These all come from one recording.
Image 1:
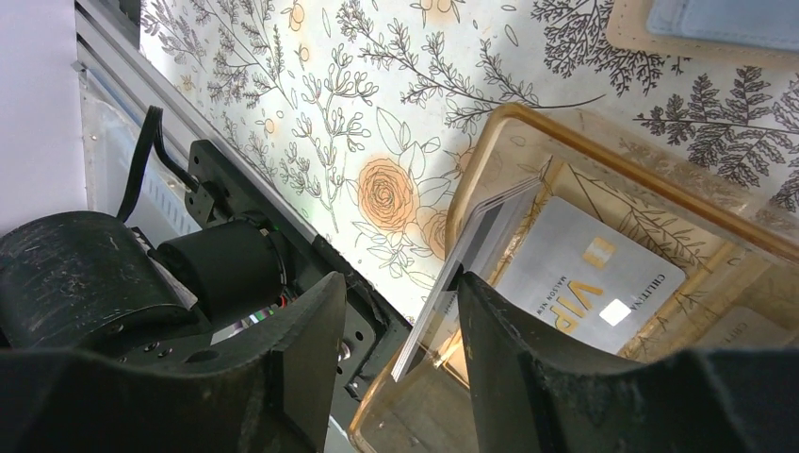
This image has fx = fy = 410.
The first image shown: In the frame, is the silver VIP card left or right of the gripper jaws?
right
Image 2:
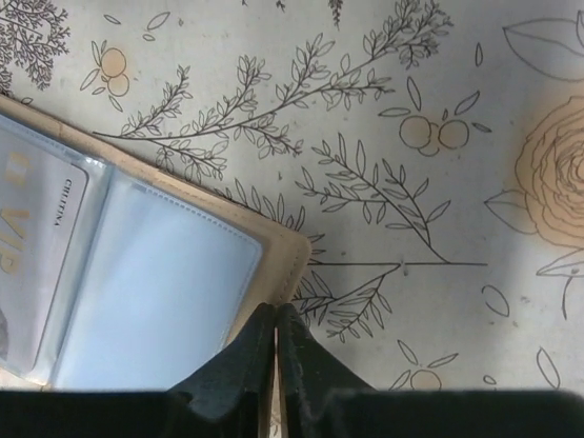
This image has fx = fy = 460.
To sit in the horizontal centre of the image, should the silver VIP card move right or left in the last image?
right
